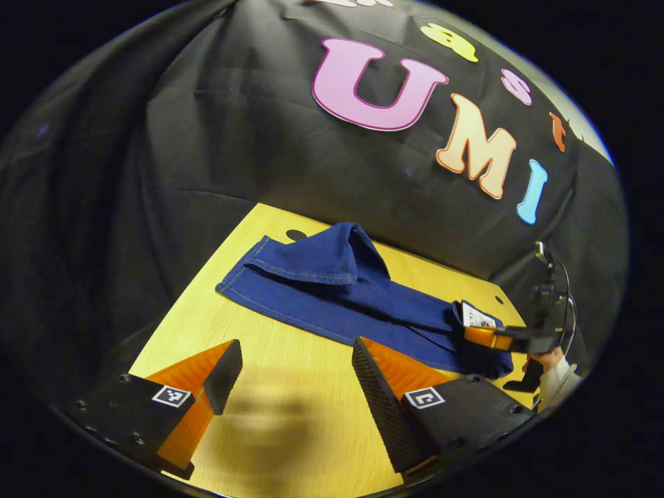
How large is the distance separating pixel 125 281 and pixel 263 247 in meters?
0.54

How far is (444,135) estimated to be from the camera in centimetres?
45.8

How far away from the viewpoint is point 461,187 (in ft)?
1.81

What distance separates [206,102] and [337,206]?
51.3cm

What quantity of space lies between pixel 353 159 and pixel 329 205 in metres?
0.17

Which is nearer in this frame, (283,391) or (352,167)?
(283,391)

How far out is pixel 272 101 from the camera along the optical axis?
423mm

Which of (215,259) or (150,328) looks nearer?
(215,259)

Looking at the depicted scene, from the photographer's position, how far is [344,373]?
264 mm

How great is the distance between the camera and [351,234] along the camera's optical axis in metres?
0.37

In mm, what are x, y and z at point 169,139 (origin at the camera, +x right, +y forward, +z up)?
(-440, 421, 360)

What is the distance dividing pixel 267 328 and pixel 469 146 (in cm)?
68.6

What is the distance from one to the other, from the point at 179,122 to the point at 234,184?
0.28 meters

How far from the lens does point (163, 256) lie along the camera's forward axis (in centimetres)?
61.2

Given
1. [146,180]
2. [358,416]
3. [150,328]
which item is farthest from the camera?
[150,328]

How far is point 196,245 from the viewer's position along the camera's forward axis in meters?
0.65

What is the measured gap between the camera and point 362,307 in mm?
378

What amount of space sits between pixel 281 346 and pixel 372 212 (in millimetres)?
485

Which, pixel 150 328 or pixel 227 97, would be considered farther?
pixel 150 328

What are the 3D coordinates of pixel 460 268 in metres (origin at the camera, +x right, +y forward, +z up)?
(0.501, 0.753, -0.079)

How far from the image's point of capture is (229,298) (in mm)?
297

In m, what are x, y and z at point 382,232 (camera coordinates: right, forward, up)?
(0.158, 0.672, 0.057)

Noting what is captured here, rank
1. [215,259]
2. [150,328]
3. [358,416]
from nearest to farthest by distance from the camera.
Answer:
[358,416] → [215,259] → [150,328]
